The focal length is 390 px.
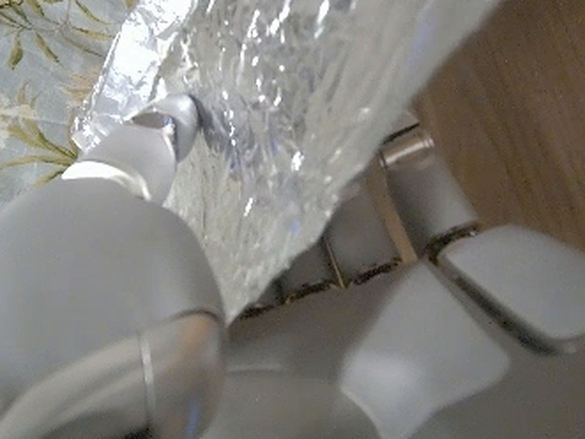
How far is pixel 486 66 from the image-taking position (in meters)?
0.221

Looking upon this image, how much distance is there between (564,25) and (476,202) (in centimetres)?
8.5

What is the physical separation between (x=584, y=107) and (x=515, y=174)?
0.038 metres

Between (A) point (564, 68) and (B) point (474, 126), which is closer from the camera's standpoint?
(A) point (564, 68)

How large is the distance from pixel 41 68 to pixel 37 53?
0.024m

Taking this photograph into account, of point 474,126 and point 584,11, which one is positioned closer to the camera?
point 584,11

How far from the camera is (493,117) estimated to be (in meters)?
0.214

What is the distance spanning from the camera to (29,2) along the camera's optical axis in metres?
0.531

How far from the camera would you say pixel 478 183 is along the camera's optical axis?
219 mm

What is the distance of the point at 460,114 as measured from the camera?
23.4 centimetres

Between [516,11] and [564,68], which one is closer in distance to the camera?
[564,68]

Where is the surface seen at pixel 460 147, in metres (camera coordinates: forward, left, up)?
(0.232, -0.095, 0.038)

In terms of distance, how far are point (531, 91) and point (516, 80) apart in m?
0.010

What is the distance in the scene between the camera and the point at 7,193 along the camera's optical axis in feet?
1.325

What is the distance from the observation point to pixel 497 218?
0.208m

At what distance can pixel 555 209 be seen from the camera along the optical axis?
184 millimetres

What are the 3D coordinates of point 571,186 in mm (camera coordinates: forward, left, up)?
(178, -119, 14)

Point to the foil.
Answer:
(308,27)
